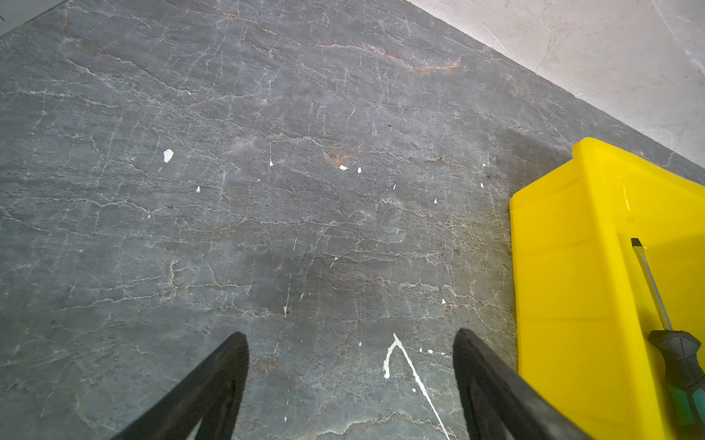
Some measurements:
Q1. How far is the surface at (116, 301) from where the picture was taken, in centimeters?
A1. approx. 14.3 centimeters

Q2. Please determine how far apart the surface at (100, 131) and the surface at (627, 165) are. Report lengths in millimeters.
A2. approx. 398 millimeters

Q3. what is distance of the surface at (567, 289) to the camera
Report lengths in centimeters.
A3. approx. 16.1 centimeters

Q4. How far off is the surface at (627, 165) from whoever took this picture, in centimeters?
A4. approx. 19.4 centimeters

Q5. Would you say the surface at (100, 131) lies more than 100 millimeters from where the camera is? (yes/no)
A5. yes

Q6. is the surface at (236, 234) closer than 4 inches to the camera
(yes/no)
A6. no

